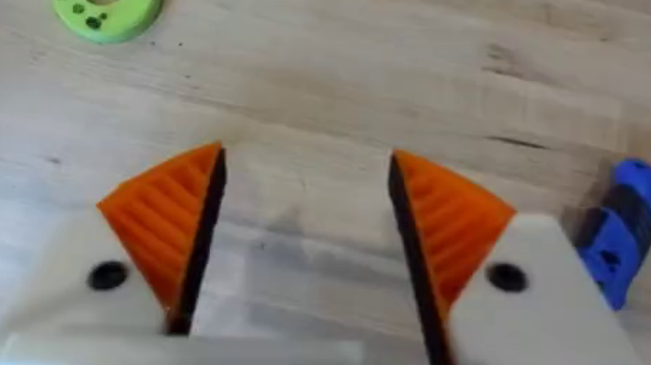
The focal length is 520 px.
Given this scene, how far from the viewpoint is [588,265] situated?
41.4 centimetres

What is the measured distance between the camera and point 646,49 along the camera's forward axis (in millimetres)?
487

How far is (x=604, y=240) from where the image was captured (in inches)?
16.55

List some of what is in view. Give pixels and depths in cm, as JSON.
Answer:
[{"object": "blue screwdriver", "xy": [621, 230], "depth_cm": 42.1}]

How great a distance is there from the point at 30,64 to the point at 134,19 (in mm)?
98

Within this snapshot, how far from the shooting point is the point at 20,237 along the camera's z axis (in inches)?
15.89

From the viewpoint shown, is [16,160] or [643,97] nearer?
[16,160]

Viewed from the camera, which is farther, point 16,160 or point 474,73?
point 474,73

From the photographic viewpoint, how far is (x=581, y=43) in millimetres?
481

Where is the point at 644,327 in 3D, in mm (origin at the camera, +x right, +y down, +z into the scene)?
(260, 118, 450)

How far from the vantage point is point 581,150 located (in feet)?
1.530

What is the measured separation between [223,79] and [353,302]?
0.215 metres

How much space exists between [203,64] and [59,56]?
122mm

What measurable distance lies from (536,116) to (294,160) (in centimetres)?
21.6

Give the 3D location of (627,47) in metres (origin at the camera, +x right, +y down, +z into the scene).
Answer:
(0.275, -0.124, 0.485)

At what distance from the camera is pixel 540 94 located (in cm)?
47.0

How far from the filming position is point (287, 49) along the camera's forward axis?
44.9cm
